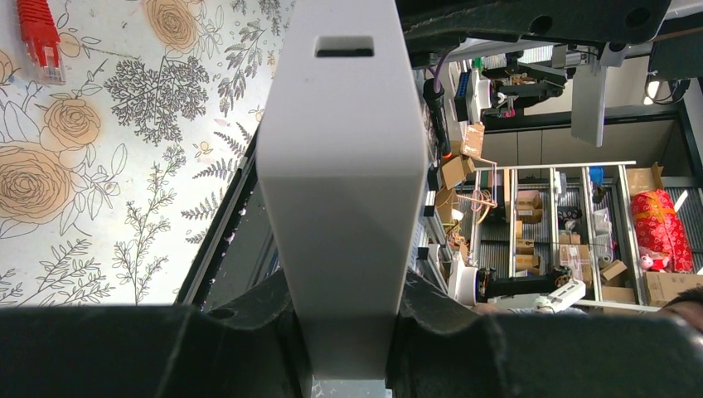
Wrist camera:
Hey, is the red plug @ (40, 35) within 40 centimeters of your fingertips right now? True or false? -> true
